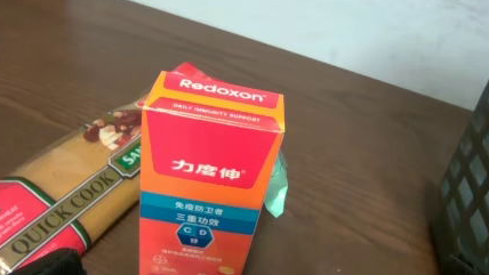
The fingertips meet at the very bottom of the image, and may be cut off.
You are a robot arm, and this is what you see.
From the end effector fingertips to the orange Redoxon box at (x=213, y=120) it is 93 millimeters.
